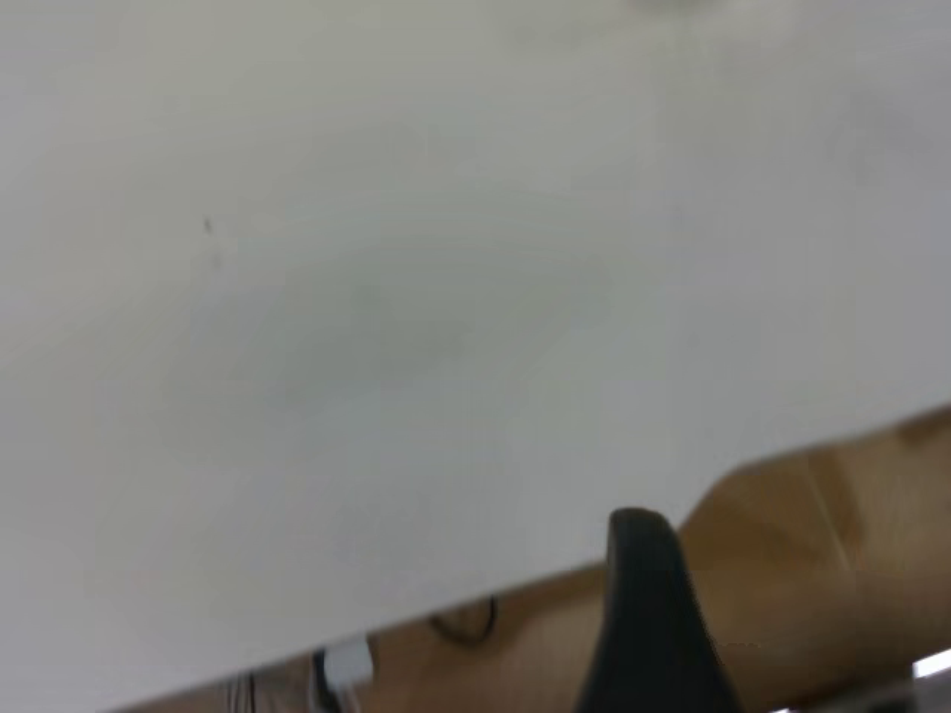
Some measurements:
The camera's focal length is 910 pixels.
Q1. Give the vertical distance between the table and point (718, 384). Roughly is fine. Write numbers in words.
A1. Zero centimetres.

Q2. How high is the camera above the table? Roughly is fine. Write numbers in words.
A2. Forty-six centimetres.

